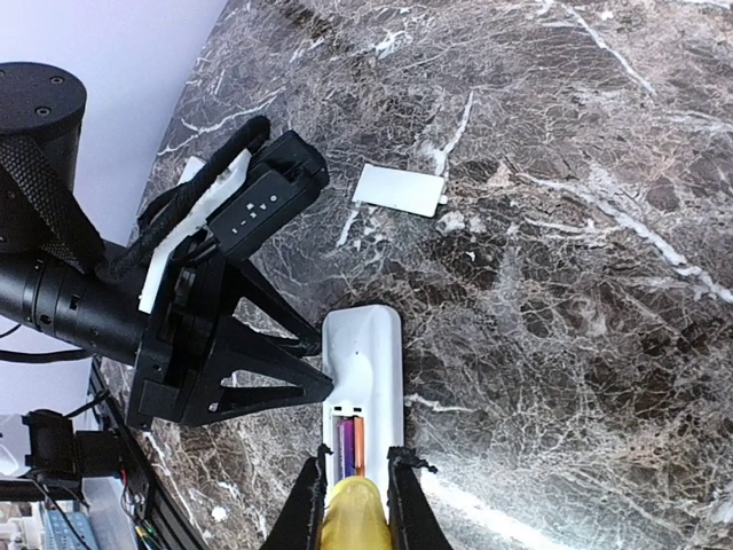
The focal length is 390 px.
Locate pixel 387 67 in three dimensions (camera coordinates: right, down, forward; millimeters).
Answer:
(23, -151, 257)

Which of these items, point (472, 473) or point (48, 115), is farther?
point (472, 473)

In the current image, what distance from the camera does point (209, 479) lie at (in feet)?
0.983

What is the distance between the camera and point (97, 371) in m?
0.536

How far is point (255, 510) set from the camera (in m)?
0.257

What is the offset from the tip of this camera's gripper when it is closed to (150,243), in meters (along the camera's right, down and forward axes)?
(-0.067, -0.062, 0.021)

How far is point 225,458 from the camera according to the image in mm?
289

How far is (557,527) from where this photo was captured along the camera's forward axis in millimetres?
139

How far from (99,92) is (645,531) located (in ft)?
2.343

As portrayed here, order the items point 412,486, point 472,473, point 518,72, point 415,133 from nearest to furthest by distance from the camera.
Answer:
point 412,486 < point 472,473 < point 518,72 < point 415,133

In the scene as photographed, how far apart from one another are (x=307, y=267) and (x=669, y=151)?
229mm

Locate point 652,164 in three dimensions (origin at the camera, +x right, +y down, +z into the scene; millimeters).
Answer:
(139, -52, 143)

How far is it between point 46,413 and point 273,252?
35.6 centimetres

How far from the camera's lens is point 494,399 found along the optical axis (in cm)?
17.4

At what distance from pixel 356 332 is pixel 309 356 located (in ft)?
0.184

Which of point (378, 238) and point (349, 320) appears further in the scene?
point (378, 238)

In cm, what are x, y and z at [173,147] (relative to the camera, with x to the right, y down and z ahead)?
(-24.8, -17.5, 47.6)

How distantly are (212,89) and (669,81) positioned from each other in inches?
18.70

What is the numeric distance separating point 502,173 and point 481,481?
0.515 ft

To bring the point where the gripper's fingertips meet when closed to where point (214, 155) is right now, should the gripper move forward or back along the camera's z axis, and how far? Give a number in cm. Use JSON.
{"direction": "forward", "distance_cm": 2.2}

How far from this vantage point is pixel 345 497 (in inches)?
2.93

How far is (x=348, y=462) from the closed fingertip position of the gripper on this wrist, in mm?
110

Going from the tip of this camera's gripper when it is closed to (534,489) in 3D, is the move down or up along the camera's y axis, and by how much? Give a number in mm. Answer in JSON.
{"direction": "down", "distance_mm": 47}

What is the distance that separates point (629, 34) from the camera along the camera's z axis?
152mm

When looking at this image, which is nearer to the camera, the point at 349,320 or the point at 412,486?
the point at 412,486

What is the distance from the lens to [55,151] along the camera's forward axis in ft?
0.338

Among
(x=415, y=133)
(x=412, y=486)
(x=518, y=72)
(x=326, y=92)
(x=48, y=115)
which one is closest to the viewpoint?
(x=412, y=486)
